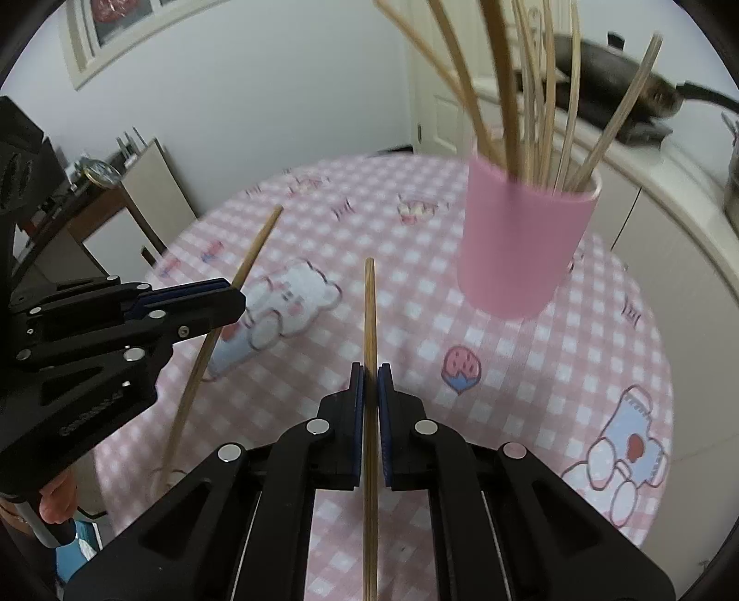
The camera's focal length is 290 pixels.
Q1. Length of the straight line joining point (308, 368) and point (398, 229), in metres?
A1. 0.148

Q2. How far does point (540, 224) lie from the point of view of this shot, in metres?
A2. 0.119

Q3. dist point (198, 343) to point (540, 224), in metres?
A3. 0.255

